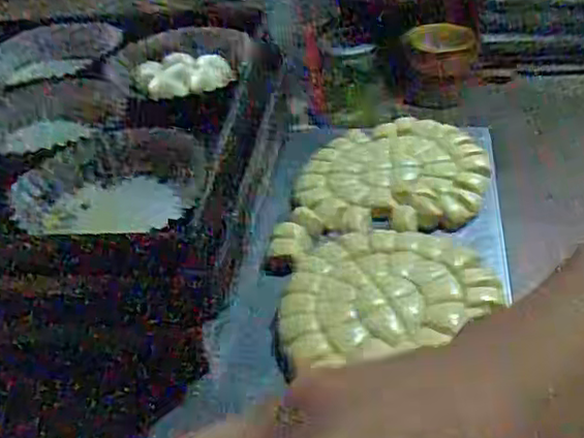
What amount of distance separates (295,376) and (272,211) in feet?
0.738

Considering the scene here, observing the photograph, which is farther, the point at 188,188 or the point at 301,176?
the point at 301,176

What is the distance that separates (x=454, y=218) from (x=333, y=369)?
0.260 metres

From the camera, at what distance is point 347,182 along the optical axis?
0.847 metres

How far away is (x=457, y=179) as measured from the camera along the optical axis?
2.712 ft

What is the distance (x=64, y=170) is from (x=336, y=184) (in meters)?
0.306

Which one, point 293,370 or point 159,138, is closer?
point 293,370

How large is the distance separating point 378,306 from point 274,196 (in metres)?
0.212

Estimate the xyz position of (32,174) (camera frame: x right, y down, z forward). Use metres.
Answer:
(-0.247, -0.045, 0.710)

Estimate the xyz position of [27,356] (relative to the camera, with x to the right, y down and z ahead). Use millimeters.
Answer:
(-218, 114, 623)

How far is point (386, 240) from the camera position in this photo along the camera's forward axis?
75.9 centimetres

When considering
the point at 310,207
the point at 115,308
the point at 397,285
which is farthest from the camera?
the point at 310,207

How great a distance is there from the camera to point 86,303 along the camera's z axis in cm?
62.5

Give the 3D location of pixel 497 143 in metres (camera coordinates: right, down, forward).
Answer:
(0.235, -0.086, 0.763)

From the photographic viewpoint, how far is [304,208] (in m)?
0.818

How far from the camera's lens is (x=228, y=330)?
65.0 cm

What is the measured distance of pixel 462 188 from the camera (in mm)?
812

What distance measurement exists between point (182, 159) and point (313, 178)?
181 millimetres

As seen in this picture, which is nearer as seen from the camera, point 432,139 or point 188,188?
point 188,188

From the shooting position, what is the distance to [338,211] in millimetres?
804

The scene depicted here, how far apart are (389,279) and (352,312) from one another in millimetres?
58

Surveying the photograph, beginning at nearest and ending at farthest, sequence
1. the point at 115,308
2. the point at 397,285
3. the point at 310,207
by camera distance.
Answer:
the point at 115,308 < the point at 397,285 < the point at 310,207

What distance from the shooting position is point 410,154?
0.877 metres
